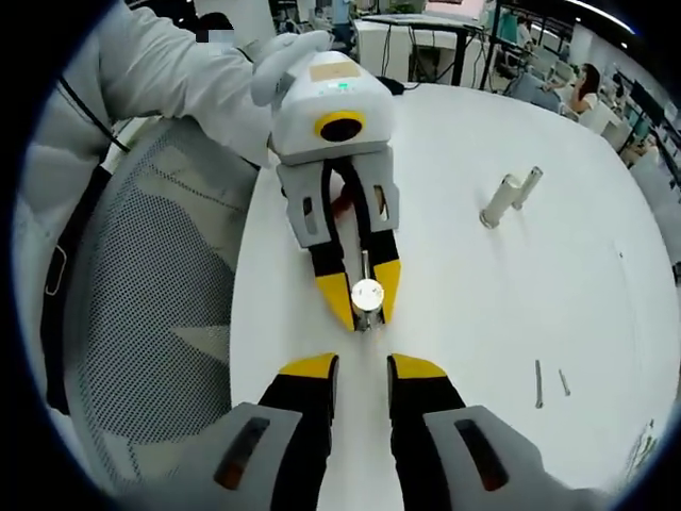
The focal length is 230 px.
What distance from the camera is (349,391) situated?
160 mm

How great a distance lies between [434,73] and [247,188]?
234.5 cm

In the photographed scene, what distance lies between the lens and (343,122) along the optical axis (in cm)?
9.8

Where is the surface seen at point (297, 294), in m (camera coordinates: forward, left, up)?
(0.201, 0.051, -0.034)

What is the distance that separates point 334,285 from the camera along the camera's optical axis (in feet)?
0.51

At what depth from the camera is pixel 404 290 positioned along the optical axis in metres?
0.20

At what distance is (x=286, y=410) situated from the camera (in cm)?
6.1

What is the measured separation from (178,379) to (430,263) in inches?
11.19

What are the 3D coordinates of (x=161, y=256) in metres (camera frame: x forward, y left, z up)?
(0.173, 0.202, 0.002)

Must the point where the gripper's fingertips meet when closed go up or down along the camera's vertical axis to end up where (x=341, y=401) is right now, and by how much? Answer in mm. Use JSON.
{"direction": "down", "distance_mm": 56}

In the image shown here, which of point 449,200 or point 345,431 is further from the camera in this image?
point 449,200

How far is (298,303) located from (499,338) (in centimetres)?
18.8

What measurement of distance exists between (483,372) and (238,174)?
1.195 ft

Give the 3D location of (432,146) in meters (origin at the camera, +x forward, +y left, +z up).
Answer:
(0.279, -0.113, 0.158)

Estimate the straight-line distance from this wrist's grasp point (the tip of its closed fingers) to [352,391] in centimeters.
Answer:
5.8

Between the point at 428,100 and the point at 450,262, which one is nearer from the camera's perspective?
the point at 450,262

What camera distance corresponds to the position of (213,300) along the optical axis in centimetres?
23.3

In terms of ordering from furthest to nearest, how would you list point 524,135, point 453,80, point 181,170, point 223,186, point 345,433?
point 453,80, point 524,135, point 223,186, point 181,170, point 345,433

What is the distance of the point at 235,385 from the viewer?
0.539ft

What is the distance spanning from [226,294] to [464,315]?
272 mm

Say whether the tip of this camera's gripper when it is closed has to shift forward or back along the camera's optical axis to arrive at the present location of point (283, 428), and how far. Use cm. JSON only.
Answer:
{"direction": "back", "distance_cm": 7.4}

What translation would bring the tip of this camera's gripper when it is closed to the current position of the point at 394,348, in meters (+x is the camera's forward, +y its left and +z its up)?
(0.048, -0.030, -0.013)

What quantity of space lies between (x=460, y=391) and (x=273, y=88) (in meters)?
0.25

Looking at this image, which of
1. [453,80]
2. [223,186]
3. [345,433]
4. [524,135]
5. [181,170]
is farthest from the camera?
[453,80]

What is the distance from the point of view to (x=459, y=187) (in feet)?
0.79

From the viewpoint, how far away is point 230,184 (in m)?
0.26

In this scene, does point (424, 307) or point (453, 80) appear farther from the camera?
point (453, 80)
